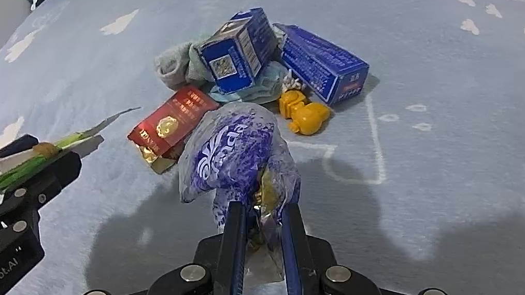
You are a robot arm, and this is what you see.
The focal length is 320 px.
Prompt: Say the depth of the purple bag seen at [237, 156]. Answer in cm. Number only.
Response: 12.7

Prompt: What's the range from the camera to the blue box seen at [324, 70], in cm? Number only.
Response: 26.0

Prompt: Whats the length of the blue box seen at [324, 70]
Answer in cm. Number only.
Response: 8.5

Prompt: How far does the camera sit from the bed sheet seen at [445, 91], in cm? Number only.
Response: 27.1

